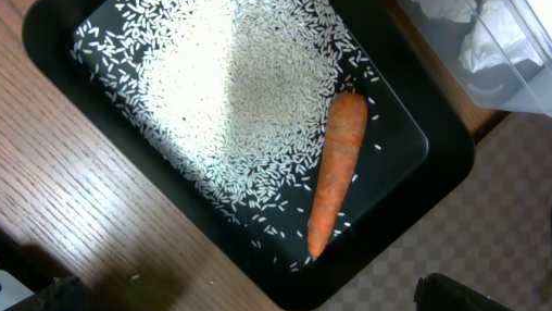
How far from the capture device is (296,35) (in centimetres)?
26.4

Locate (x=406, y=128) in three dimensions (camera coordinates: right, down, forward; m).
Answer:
(0.105, -0.021, 0.294)

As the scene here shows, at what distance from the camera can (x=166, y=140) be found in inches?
10.08

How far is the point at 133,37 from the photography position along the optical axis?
24.1cm

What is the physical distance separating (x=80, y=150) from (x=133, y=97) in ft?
0.181

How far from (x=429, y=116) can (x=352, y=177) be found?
0.074 metres

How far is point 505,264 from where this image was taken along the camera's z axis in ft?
1.102

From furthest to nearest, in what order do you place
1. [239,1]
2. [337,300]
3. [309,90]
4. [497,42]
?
[337,300]
[309,90]
[239,1]
[497,42]

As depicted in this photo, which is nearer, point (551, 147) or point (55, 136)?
point (55, 136)

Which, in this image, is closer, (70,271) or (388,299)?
(70,271)

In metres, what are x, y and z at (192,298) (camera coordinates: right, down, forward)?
(-0.069, 0.118, 0.283)

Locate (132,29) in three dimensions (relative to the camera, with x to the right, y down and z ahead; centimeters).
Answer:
(-10.0, -8.7, 24.0)

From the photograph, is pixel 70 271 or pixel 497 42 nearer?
pixel 497 42

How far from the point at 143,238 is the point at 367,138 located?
7.63 inches

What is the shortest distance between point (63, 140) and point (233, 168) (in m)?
0.125

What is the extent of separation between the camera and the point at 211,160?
0.869ft

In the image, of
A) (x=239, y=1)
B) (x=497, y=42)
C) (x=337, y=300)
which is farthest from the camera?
(x=337, y=300)

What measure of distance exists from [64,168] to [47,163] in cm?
1.2

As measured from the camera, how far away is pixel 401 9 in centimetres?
27.8

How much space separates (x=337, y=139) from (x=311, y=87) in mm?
46

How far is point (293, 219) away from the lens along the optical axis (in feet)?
0.939

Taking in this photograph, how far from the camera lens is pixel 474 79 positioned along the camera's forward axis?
10.92 inches

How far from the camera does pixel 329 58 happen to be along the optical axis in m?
0.272
